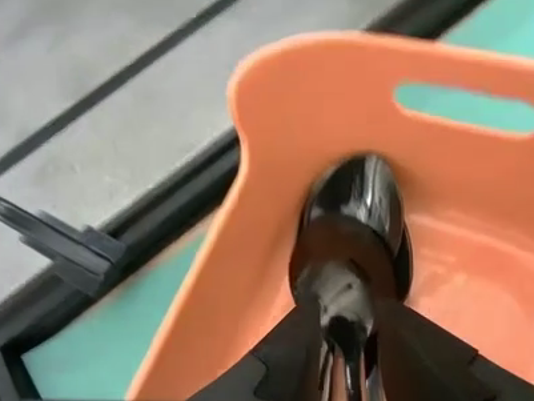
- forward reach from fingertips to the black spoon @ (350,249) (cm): 4.5
